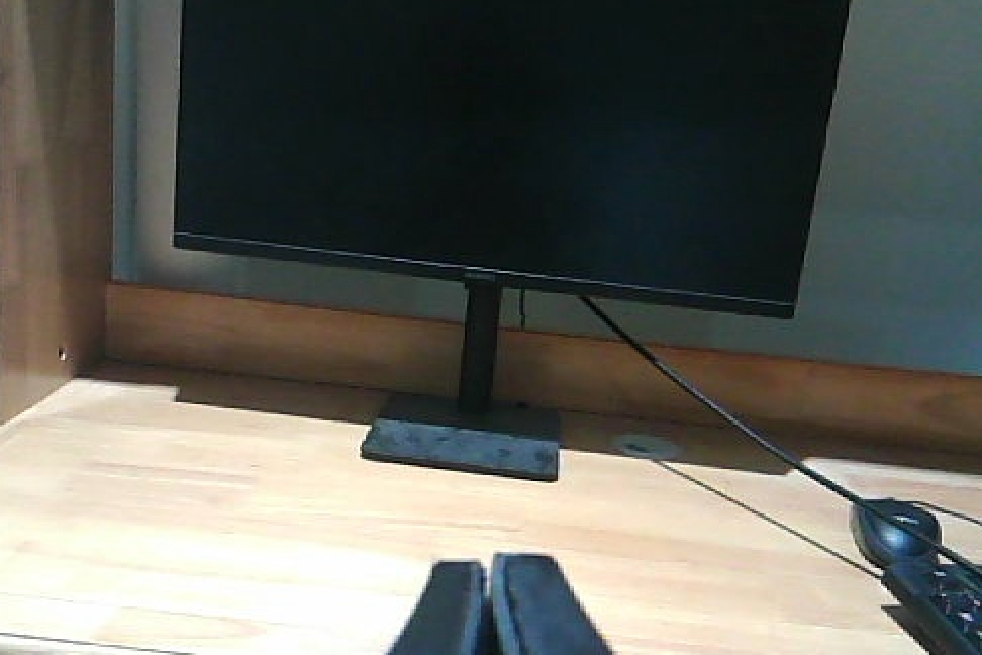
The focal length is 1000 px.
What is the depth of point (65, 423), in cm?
85.2
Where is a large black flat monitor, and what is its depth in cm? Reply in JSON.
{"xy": [514, 98], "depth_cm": 85.8}
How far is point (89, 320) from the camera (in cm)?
100.5
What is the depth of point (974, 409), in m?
1.05
